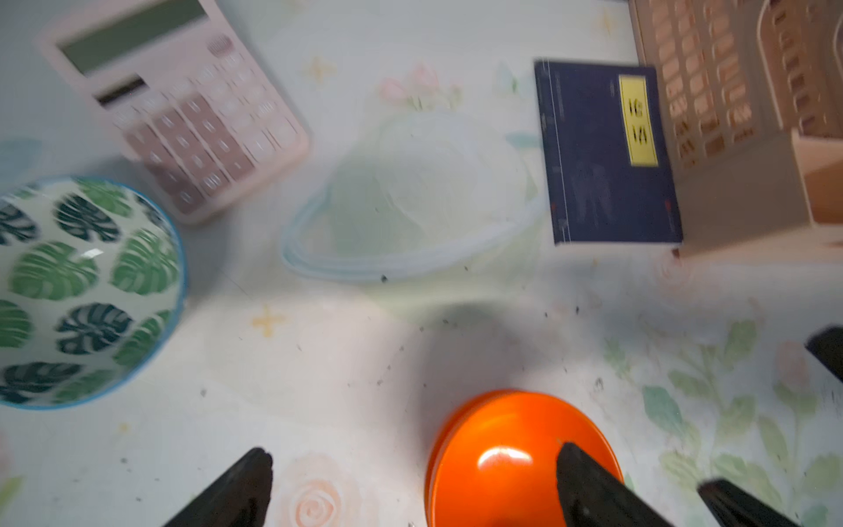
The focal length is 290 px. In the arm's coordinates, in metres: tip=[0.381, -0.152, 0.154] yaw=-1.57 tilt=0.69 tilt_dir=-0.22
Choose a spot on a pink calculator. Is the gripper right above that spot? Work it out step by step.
Pink calculator: pixel (168, 77)
Going straight down, the gripper lands at: (380, 388)
Gap right in the image ≈ -0.163 m
Gap up in the image ≈ 0.213 m
Image right, in the arm's axes = (cos(yaw), sin(yaw)) = (cos(-1.57), sin(-1.57)) = (0.001, -1.000)
Image up, in the arm's axes = (-sin(yaw), cos(yaw)) = (1.000, 0.001)
Move = gap right × image right + gap up × image up = -0.163 × (0.001, -1.000) + 0.213 × (1.000, 0.001) = (0.213, 0.163) m
Target = tip + move = (0.381, -0.152) + (0.213, 0.163) = (0.594, 0.011) m
Distance to move = √(0.213² + 0.163²) = 0.268 m
Lined up (within 0.02 m)? 0.268 ≥ 0.02, so no
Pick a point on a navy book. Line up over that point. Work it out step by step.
Navy book: pixel (610, 176)
Going straight down, the gripper lands at: (380, 388)
Gap right in the image ≈ 0.222 m
Gap up in the image ≈ 0.183 m
Image right, in the arm's axes = (cos(yaw), sin(yaw)) = (cos(-1.57), sin(-1.57)) = (0.001, -1.000)
Image up, in the arm's axes = (-sin(yaw), cos(yaw)) = (1.000, 0.001)
Move = gap right × image right + gap up × image up = 0.222 × (0.001, -1.000) + 0.183 × (1.000, 0.001) = (0.183, -0.222) m
Target = tip + move = (0.381, -0.152) + (0.183, -0.222) = (0.564, -0.374) m
Distance to move = √(0.183² + (-0.222)²) = 0.288 m
Already lined up (within 0.02 m)? 0.288 ≥ 0.02, so no
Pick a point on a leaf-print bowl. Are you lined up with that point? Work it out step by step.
Leaf-print bowl: pixel (92, 255)
Going straight down, the gripper lands at: (380, 388)
Gap right in the image ≈ -0.204 m
Gap up in the image ≈ 0.090 m
Image right, in the arm's axes = (cos(yaw), sin(yaw)) = (cos(-1.57), sin(-1.57)) = (0.001, -1.000)
Image up, in the arm's axes = (-sin(yaw), cos(yaw)) = (1.000, 0.001)
Move = gap right × image right + gap up × image up = -0.204 × (0.001, -1.000) + 0.090 × (1.000, 0.001) = (0.090, 0.204) m
Target = tip + move = (0.381, -0.152) + (0.090, 0.204) = (0.471, 0.052) m
Distance to move = √(0.090² + 0.204²) = 0.223 m
Lined up (within 0.02 m)? 0.223 ≥ 0.02, so no
